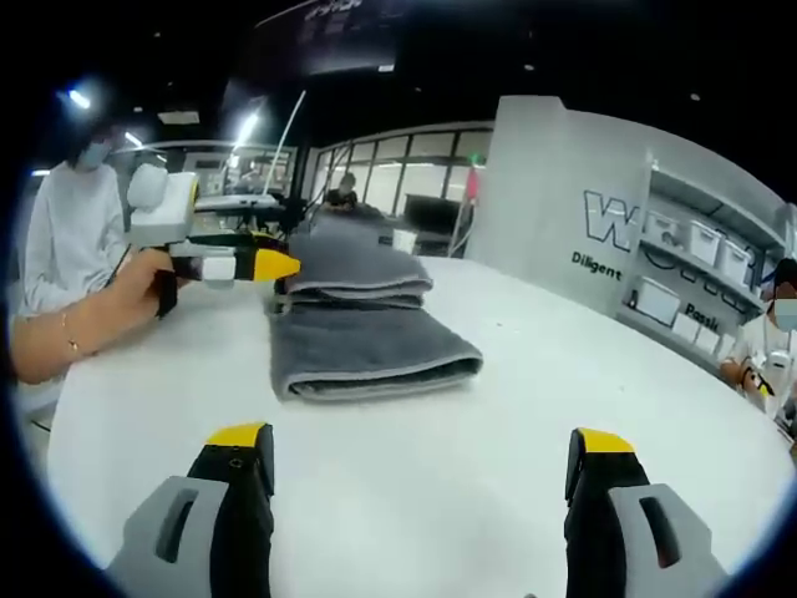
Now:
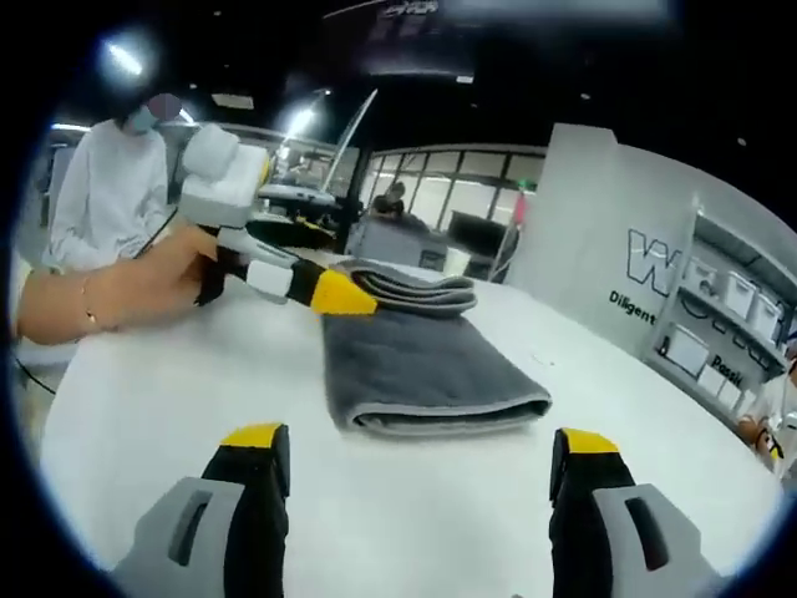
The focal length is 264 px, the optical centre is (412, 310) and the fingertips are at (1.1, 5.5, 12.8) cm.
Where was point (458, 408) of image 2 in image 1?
[381, 371]
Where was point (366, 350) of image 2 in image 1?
[302, 332]
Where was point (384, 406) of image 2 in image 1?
[313, 375]
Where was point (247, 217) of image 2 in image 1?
[187, 231]
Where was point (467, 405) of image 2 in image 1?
[390, 368]
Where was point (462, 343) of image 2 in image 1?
[398, 314]
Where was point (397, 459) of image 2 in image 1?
[332, 420]
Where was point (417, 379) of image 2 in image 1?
[345, 349]
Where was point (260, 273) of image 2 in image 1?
[212, 267]
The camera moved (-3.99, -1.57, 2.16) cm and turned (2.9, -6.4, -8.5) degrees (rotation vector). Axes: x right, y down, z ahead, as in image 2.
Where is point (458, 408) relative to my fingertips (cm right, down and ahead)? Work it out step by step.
Same point in image 1: (381, 371)
Lens distortion: small
With the camera's turn undone = (381, 371) rotated by (-2.9, 6.4, 8.5) degrees = (401, 381)
Shift in x = 401 - 458 = -57 px
Pixels from centre = 401 - 412 = -11 px
Depth = (focal length · move right - pixels from centre · move ahead) / shift = (264 · (-3.99) - (-11) · 2.16) / (-57) = (-1053.36 - (-23.76)) / (-57) = -1029.6 / (-57) = 18.1 cm
Right of the camera ≈ 3.4 cm
Down from the camera ≈ 7.1 cm
From the fingertips = (right, down, depth) - fingertips = (3.4, 7.1, 18.1) - (1.1, 5.5, 12.8) = (2.3, 1.6, 5.3) cm
Between the fingers? no
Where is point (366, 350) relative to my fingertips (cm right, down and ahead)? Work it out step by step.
Same point in image 1: (302, 332)
Lens distortion: too large to triangulate
Depth by eye ≈ 22.4 cm
Right of the camera = (x - centre x) · depth / focal length = (366 - 412) · 22.4 / 264 = -3.9 cm
Down from the camera = (y - centre y) · depth / focal length = (350 - 310) · 22.4 / 264 = 3.4 cm
From the fingertips = (right, down, depth) - fingertips = (-3.9, 3.4, 22.4) - (1.1, 5.5, 12.8) = (-5.0, -2.1, 9.6) cm
Between the fingers? no
